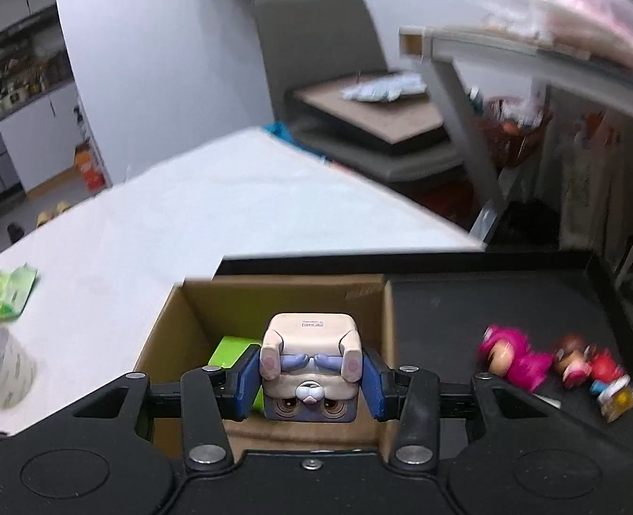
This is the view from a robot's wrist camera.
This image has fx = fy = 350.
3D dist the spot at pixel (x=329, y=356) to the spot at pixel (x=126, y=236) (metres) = 0.496
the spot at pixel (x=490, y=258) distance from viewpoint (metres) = 0.320
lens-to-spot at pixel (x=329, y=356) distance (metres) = 0.117
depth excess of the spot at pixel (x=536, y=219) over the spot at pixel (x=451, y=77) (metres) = 0.295
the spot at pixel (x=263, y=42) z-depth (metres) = 0.763
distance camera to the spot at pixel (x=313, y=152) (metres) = 0.726
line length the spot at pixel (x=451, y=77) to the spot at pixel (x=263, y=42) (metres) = 0.568
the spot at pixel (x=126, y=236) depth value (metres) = 0.502
